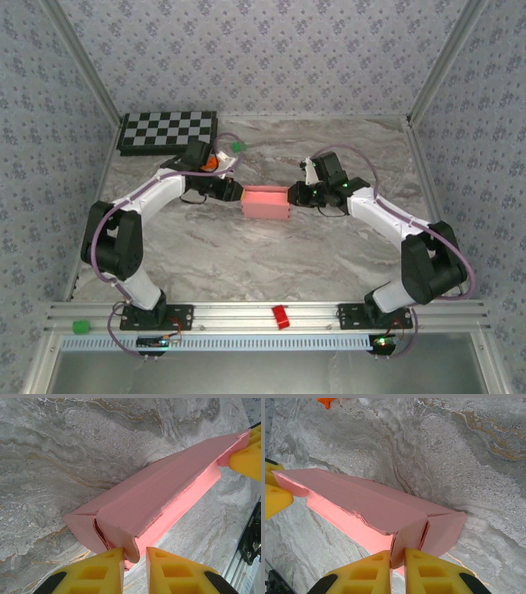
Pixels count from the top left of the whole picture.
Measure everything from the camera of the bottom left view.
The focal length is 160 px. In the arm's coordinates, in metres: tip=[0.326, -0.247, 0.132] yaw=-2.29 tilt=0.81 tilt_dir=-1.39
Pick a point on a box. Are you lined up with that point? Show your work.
Box: pixel (163, 496)
Spot straight below the gripper: (134, 556)
Error right in the image ≈ 0.009 m
Error up in the image ≈ 0.035 m
Image right, in the arm's axes = (cos(yaw), sin(yaw)) = (cos(-2.29), sin(-2.29)) = (-0.659, -0.752)
Image up, in the arm's axes = (-sin(yaw), cos(yaw)) = (0.752, -0.659)
Move = error right * image right + error up * image up = 0.009 * (-0.659, -0.752) + 0.035 * (0.752, -0.659) = (0.020, -0.030) m
New position = tip + move = (0.326, -0.247) + (0.020, -0.030) = (0.346, -0.277) m
Distance to move = sqrt(0.020^2 + (-0.030)^2) = 0.036 m
Lined up (within 0.02 m)? 0.036 >= 0.02, so no
